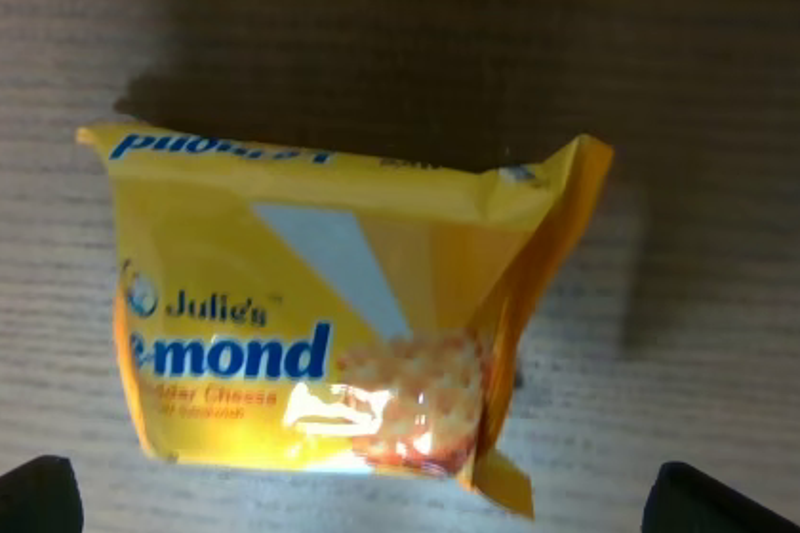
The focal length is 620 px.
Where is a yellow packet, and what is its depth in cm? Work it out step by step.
Location: (338, 273)
Endpoints: (336, 471), (344, 155)
Apparent span = sqrt((344 - 336)^2 + (471 - 155)^2) = 316 px
True span ≈ 4.7 cm
Distance from the camera = focal length * true span / apparent span = 620 * 4.7 / 316 = 9.2 cm
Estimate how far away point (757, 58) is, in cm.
9.0
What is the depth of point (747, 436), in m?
0.116
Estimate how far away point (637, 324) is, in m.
0.109
